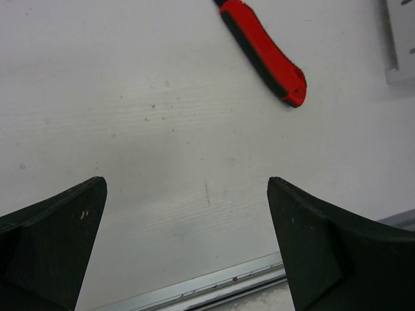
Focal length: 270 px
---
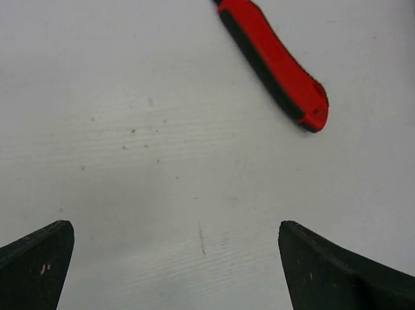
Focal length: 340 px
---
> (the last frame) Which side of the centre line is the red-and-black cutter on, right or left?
right
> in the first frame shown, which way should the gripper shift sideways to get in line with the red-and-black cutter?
right
